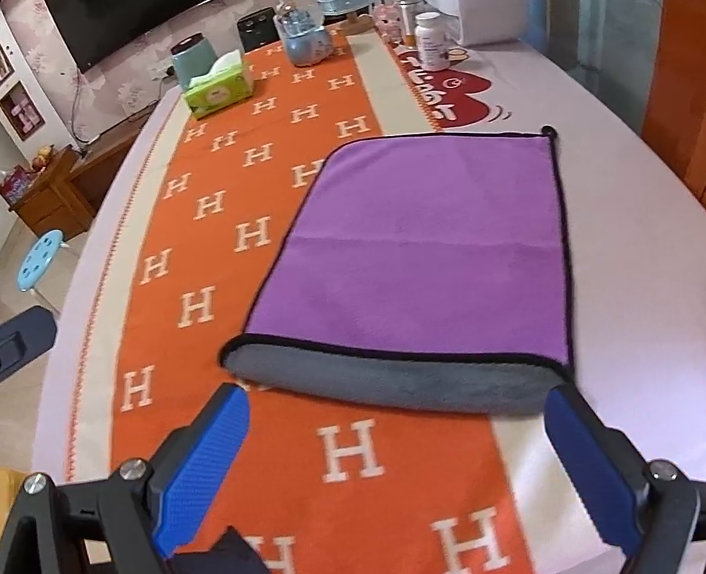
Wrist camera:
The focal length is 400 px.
Going by depth from the camera, is the spot at pixel column 568, row 351 the nearer one relative to the spot at pixel column 683, row 175?
A: No
B: Yes
Answer: B
From the camera, how far is the spot at pixel column 585, row 259?
A: 3.4 in
B: 5.2 in
C: 12.6 in
D: 8.1 in
Answer: C
If I drew a straight line from the spot at pixel column 675, row 79 to the spot at pixel column 585, row 259, how long would it be?
A: 11.1 in
B: 21.3 in
C: 41.1 in
Answer: A
Which is nearer to us in this shot, the spot at pixel column 229, row 507 or the spot at pixel column 74, row 253?
A: the spot at pixel column 74, row 253
B: the spot at pixel column 229, row 507
Answer: B
What's the as-the-crow-flies distance from the spot at pixel column 74, row 253 to the spot at pixel column 683, row 175?
A: 158.5 in
B: 80.2 in
Answer: B
How far into the scene is the spot at pixel column 675, row 79, counting from the camera?
A: 37.4 in
B: 11.9 in
C: 17.4 in
D: 25.5 in
Answer: B
What's the depth of the spot at pixel column 533, row 260 in this frame?
A: 13.0 in
B: 7.9 in
C: 4.8 in
D: 2.9 in
Answer: A
Q: distance between the spot at pixel column 533, row 260 and the spot at pixel column 568, row 351?
A: 8.0 in
B: 3.8 in
C: 16.9 in
D: 35.8 in
Answer: B
